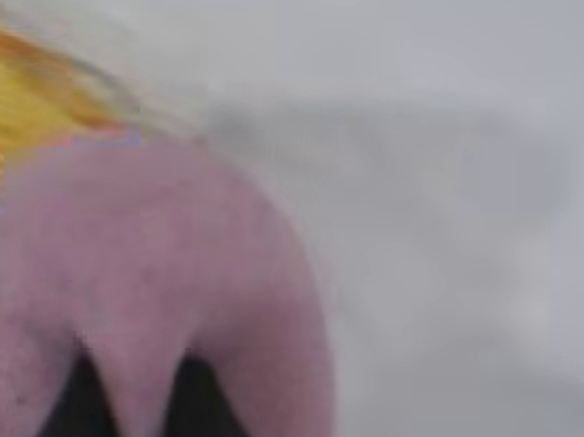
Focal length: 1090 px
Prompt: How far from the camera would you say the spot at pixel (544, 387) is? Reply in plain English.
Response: 10.8 inches, roughly.

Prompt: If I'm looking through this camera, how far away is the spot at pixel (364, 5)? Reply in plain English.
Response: The depth is 11.1 inches.

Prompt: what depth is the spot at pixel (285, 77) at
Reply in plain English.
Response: It's roughly 11.1 inches from the lens.

